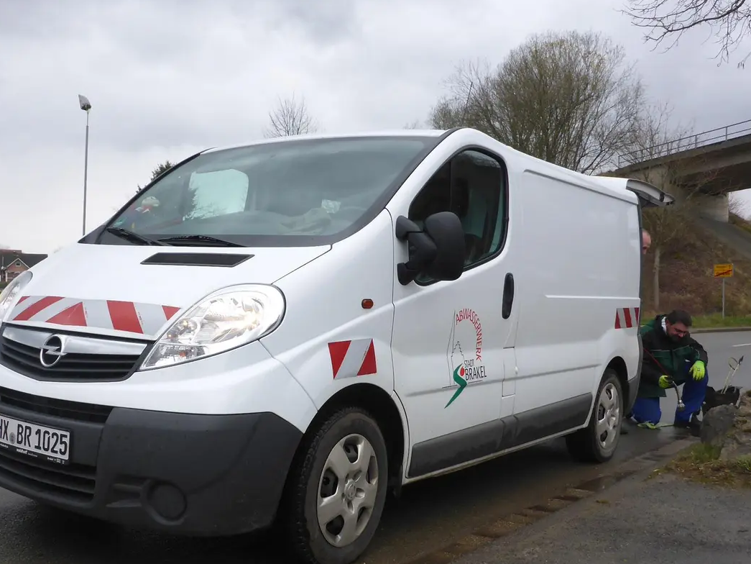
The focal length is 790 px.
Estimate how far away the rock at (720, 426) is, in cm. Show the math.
Endpoints: (723, 404), (713, 447)
Physical size ≈ 32.4 cm
Size in the image = √((723 − 713)² + (447 − 404)²) = 44 px
Distance from the camera = focal length × physical size / size in the image = 790 × 32.4 / 44 = 581.7 cm
